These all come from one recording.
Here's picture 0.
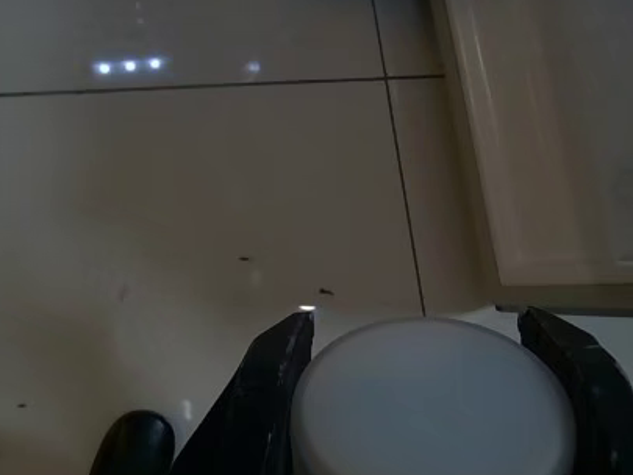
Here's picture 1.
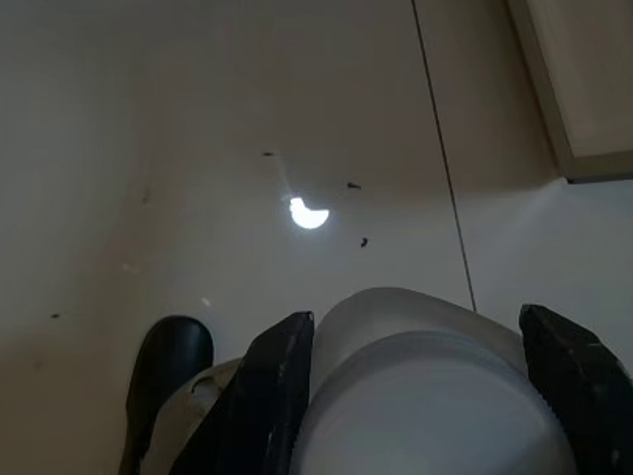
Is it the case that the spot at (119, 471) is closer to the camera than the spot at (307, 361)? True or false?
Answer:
false
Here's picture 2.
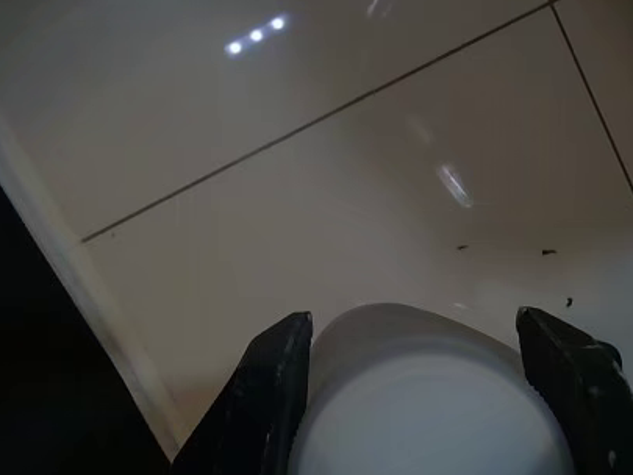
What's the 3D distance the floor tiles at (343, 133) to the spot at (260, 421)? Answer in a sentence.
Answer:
The estimated distance from the spot at (260, 421) to the floor tiles at (343, 133) is 0.607 metres.
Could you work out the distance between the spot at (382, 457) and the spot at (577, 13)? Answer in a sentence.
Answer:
The 3D distance between the spot at (382, 457) and the spot at (577, 13) comes to 0.724 metres.
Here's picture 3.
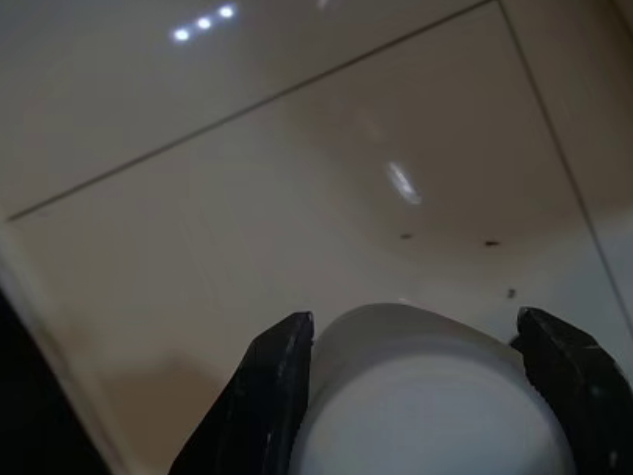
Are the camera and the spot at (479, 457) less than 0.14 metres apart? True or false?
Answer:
true
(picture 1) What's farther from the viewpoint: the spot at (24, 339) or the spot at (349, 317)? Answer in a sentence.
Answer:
Of the spot at (24, 339) and the spot at (349, 317), the camera is farther from the spot at (24, 339).
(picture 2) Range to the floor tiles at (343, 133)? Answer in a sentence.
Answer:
The camera depth at the floor tiles at (343, 133) is 0.668 metres.
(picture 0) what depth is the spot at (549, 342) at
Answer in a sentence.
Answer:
The distance between the lens and the spot at (549, 342) is 0.085 metres.
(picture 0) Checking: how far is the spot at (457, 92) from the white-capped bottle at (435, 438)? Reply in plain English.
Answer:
Straight-line distance, the spot at (457, 92) to the white-capped bottle at (435, 438): 0.736 metres.
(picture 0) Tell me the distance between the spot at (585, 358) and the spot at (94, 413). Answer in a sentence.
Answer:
Measured in 3D, the distance from the spot at (585, 358) to the spot at (94, 413) is 0.626 metres.
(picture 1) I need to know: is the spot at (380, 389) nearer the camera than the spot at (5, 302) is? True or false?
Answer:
true
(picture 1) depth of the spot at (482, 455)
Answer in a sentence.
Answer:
The spot at (482, 455) appears at a camera distance of 0.072 metres.
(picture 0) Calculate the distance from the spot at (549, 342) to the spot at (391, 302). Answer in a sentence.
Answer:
The straight-line distance between the spot at (549, 342) and the spot at (391, 302) is 0.670 metres.
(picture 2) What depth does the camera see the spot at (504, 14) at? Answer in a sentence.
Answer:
The distance from the camera to the spot at (504, 14) is 0.677 metres.
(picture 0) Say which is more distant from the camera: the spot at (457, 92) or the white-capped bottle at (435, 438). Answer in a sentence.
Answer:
Of the spot at (457, 92) and the white-capped bottle at (435, 438), the more distant from the viewpoint is the spot at (457, 92).
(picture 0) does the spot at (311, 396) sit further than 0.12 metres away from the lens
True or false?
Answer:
false
